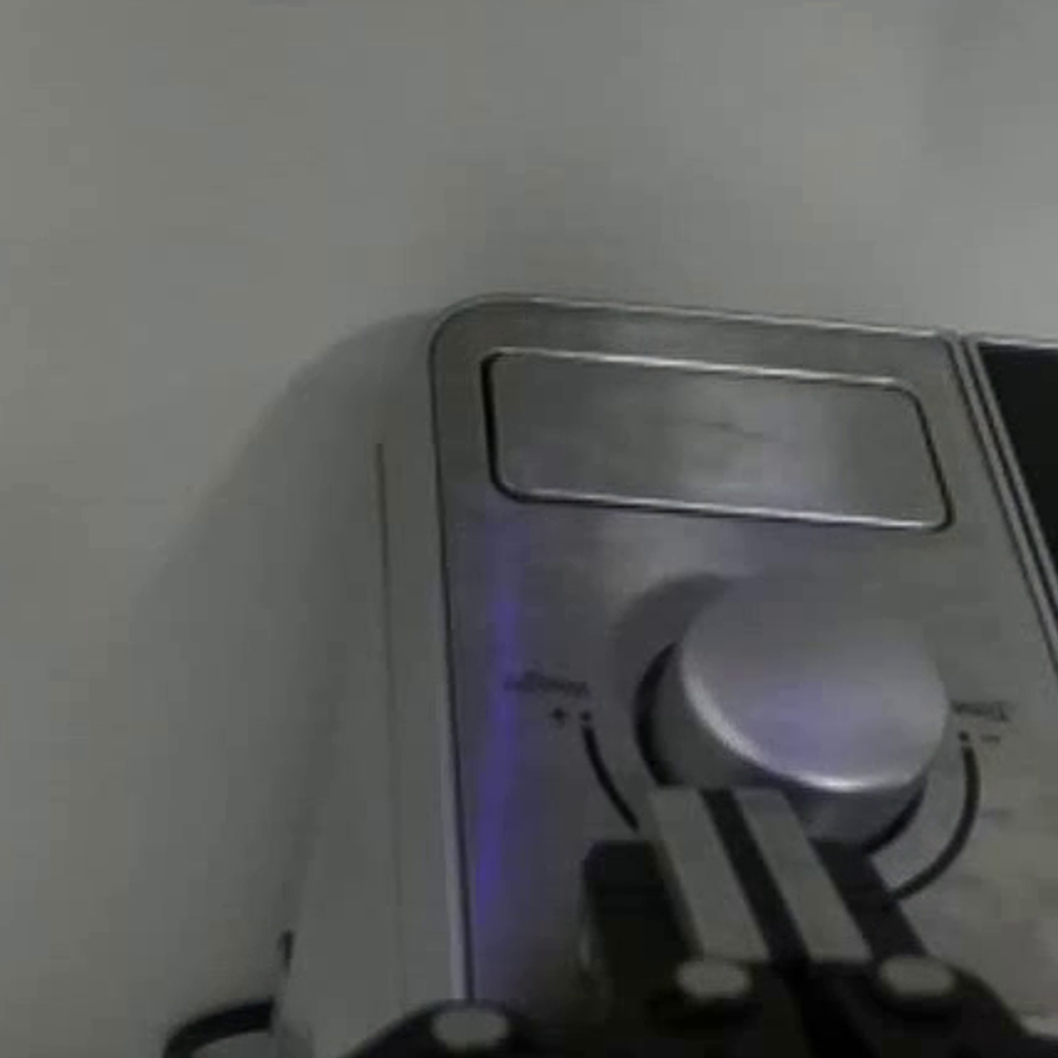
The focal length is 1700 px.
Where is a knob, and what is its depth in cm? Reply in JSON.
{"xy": [796, 692], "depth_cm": 18.1}
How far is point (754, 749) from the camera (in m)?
0.18
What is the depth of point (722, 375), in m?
0.23
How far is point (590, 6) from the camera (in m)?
0.21
